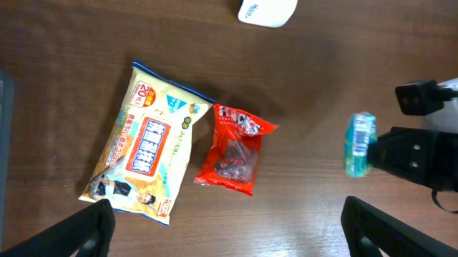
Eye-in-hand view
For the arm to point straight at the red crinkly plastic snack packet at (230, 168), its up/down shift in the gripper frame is 6in down.
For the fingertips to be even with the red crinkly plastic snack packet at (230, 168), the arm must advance 9in.
